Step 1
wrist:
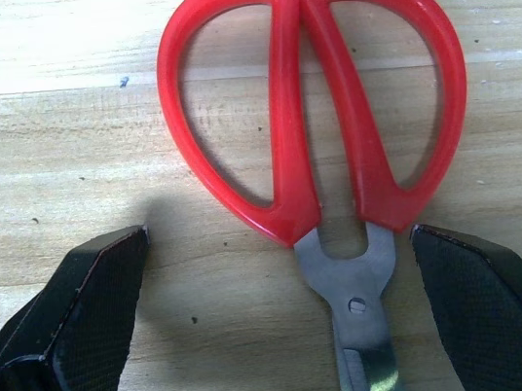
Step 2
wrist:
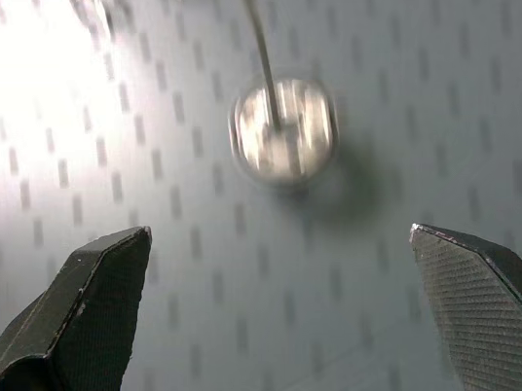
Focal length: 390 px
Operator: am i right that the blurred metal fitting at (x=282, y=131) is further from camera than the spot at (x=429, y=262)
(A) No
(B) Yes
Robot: B
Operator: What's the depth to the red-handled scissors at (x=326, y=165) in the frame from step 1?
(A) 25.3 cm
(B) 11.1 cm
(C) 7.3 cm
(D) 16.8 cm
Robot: B
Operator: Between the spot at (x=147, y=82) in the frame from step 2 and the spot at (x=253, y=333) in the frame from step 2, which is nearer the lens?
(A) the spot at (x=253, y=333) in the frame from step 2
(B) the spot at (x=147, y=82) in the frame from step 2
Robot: A
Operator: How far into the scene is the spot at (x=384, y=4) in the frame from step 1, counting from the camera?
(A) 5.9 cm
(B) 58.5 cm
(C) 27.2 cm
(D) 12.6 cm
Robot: D
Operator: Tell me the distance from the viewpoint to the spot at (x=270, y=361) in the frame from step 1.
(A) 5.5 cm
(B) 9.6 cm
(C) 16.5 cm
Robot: B
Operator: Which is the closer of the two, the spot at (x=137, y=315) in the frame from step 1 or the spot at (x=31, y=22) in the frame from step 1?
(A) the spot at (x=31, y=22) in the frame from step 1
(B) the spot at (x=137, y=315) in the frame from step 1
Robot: B
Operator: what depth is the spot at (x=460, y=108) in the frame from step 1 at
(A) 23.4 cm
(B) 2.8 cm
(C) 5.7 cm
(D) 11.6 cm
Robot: D
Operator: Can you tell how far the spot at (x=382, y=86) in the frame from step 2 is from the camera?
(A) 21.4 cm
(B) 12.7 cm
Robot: A
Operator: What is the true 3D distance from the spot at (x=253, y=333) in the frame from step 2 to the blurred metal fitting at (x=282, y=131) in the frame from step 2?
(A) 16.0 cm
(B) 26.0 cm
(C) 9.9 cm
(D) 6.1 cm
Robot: C
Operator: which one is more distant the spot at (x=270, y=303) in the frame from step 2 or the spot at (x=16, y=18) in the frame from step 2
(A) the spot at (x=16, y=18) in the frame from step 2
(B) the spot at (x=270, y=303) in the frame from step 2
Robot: A
